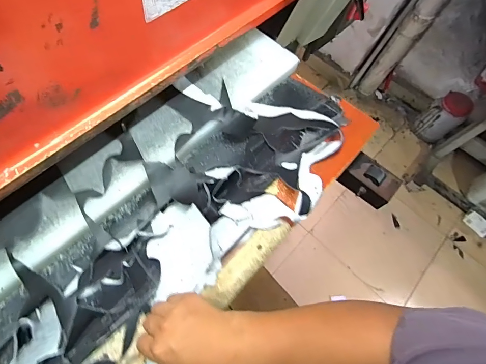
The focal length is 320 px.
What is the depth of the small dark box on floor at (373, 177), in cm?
64.0
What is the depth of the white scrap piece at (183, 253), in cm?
47.2
